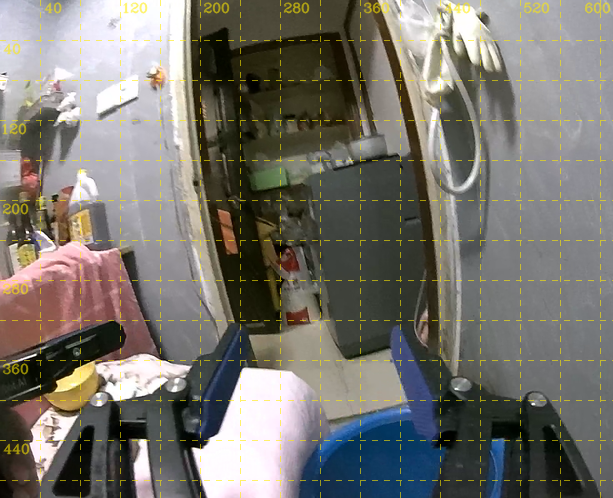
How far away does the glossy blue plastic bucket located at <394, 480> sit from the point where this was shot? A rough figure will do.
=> Approximately 365 mm.
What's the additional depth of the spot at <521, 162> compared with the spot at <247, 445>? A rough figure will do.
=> Approximately 245 mm.
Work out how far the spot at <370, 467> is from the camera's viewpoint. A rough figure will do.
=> Approximately 361 mm.
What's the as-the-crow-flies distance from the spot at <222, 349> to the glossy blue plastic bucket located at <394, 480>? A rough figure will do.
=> Approximately 510 mm.
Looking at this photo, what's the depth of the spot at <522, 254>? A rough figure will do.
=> Approximately 553 mm.
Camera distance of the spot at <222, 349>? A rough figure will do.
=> Approximately 98 mm.
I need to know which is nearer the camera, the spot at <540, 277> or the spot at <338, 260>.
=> The spot at <540, 277>.
